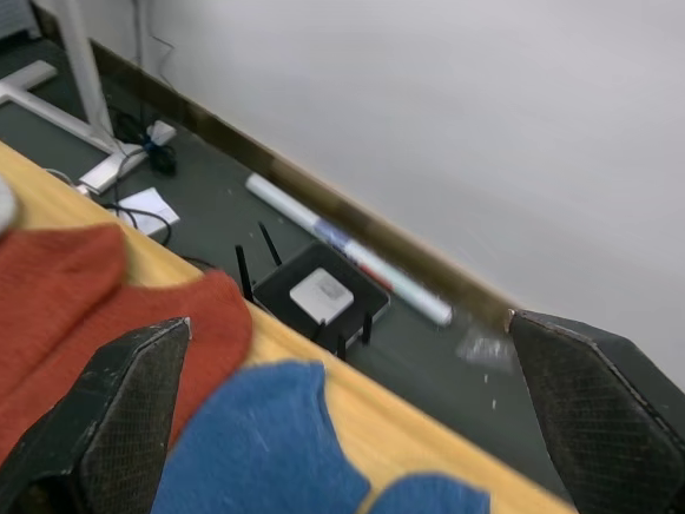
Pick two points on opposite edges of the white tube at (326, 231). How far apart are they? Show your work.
Real span ≈ 61.3 cm
Opposite edges: (250, 177), (451, 320)
Span in pixels = √((451 − 250)² + (320 − 177)²) = 247 px
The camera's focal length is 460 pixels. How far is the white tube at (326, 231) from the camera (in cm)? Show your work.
Distance = focal length × real span / span in pixels = 460 × 61.3 / 247 = 114.2 cm
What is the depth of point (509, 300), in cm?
98.1
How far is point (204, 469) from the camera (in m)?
0.210
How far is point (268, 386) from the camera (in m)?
0.237
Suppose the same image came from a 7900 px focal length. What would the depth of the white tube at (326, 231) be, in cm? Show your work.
Distance = focal length × real span / span in pixels = 7900 × 61.3 / 247 = 1960.6 cm
